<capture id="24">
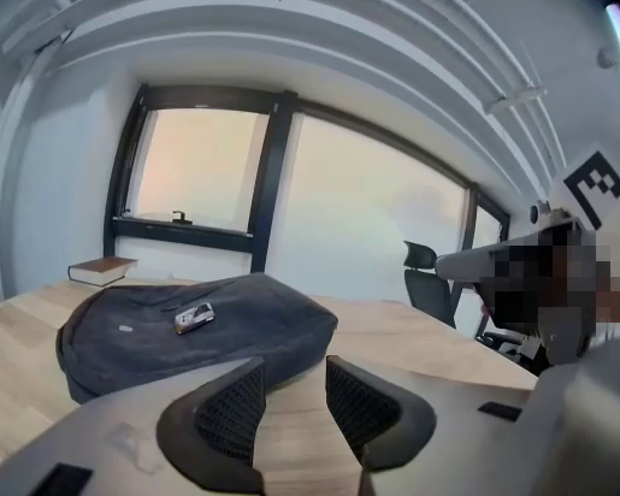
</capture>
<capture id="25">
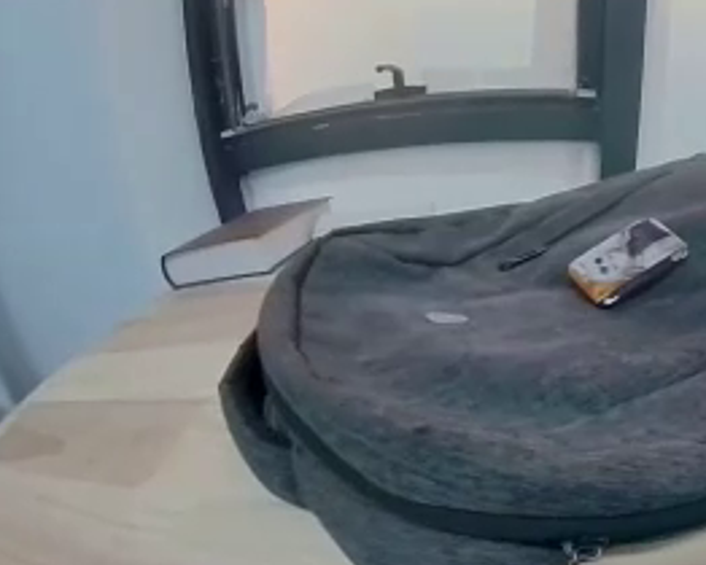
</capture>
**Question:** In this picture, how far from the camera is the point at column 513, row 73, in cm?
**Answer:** 81.2 cm

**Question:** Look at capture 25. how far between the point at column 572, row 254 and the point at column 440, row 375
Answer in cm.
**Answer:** 13.5 cm

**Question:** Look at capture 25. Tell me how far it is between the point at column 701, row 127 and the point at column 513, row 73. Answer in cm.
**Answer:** 41.0 cm

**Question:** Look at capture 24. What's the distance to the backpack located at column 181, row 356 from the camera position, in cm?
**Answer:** 17.6 cm

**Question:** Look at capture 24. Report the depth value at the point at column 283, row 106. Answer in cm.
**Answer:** 85.3 cm

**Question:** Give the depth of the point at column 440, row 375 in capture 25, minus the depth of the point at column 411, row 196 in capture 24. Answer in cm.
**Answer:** -99.5 cm

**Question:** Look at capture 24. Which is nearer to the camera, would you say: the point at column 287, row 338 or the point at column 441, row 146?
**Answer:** the point at column 287, row 338

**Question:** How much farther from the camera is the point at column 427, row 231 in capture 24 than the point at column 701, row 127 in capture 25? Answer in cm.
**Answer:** 60.1 cm

